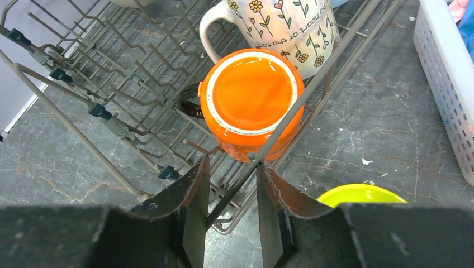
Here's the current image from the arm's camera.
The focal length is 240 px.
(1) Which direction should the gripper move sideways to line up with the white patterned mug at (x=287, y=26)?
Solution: Right
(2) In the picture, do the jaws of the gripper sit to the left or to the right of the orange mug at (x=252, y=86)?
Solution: Left
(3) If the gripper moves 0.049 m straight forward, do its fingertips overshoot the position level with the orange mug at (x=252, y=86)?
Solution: No
